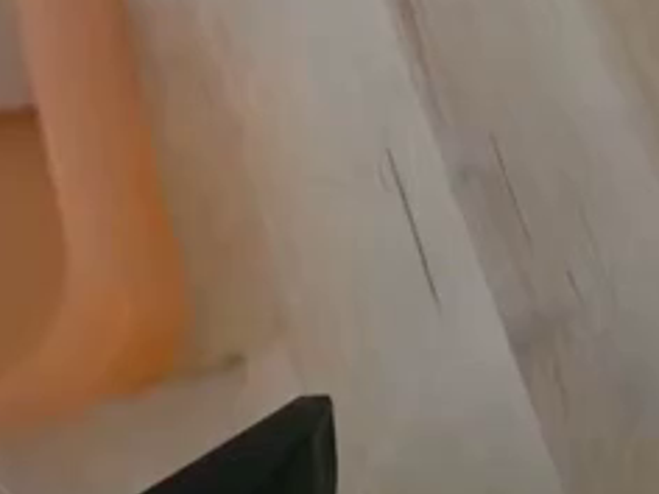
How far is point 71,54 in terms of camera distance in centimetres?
17.5

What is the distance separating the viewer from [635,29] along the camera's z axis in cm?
21.8

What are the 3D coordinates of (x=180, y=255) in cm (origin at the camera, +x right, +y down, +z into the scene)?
(-3.4, 0.2, 22.5)

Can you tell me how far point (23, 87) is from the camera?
22.3cm

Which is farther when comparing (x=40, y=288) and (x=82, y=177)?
(x=40, y=288)

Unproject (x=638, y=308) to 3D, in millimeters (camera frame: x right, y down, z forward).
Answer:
(72, 14, 203)

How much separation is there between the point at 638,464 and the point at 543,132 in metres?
0.082

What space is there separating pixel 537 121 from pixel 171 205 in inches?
3.57

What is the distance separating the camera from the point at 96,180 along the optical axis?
16.7cm

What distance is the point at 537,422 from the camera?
0.661 feet

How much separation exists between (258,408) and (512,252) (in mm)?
69

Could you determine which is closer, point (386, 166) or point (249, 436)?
point (249, 436)

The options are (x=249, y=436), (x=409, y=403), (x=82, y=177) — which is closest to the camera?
(x=249, y=436)

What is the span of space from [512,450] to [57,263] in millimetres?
117

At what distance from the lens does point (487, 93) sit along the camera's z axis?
0.221 meters

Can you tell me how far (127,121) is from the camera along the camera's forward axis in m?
0.219

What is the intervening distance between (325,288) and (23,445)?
0.255 feet

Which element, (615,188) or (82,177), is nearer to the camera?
(82,177)

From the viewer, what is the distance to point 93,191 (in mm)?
166

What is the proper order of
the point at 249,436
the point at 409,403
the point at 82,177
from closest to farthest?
the point at 249,436 → the point at 82,177 → the point at 409,403

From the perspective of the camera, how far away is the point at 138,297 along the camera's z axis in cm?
16.8

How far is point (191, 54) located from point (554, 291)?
4.21 inches

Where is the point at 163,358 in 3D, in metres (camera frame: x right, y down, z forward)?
(-0.037, 0.026, 0.216)
